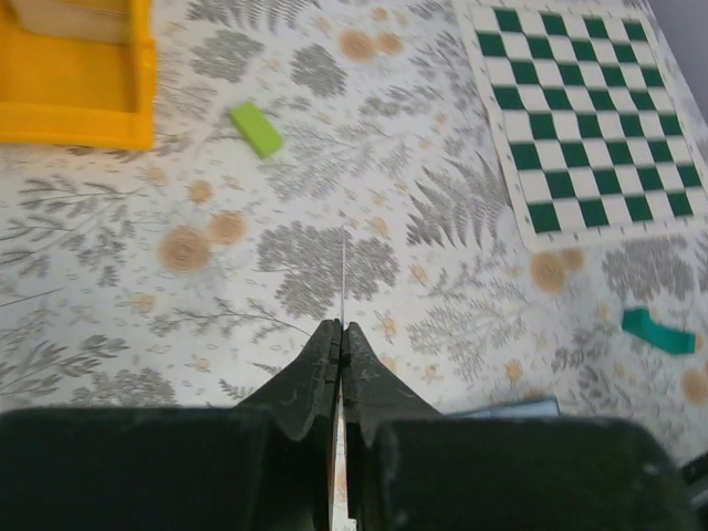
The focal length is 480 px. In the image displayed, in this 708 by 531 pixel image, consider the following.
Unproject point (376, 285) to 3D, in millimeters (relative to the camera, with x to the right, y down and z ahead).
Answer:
(21, 19, 438)

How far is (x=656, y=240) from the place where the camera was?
0.577 metres

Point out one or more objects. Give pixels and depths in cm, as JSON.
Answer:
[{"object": "thin grey card", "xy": [342, 278], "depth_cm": 42.8}, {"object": "teal-green card", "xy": [658, 333], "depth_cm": 51.9}]

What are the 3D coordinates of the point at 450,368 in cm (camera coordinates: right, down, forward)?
(8.9, 9.6, 44.0)

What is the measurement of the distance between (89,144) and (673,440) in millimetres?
625

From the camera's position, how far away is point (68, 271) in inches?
14.00

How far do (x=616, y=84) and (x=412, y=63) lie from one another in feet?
0.990

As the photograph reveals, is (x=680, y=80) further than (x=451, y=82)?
Yes

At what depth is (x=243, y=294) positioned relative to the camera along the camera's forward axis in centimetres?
39.5

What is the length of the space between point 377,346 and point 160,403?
18.3cm

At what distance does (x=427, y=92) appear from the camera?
52.1 centimetres

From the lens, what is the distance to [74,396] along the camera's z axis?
334 mm

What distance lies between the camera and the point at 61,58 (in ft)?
1.293

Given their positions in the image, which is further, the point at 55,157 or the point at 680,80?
the point at 680,80

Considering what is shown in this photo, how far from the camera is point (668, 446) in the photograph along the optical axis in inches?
19.63

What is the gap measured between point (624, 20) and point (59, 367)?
803 millimetres

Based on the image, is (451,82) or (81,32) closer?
(81,32)

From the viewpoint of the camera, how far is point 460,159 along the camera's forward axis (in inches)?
20.12
